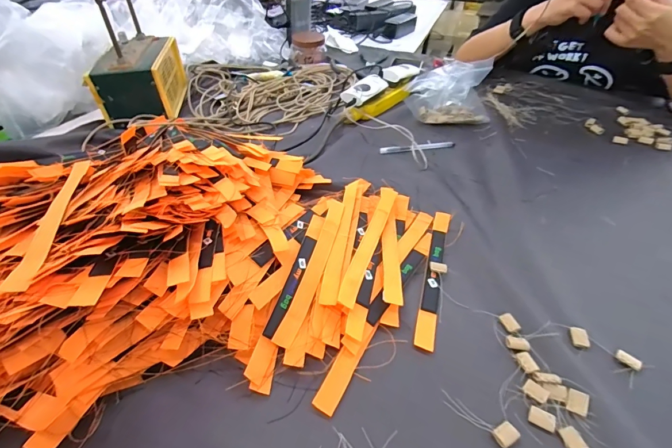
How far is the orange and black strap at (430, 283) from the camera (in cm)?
45.3
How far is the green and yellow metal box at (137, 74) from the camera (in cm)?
72.8
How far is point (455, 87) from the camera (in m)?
0.670
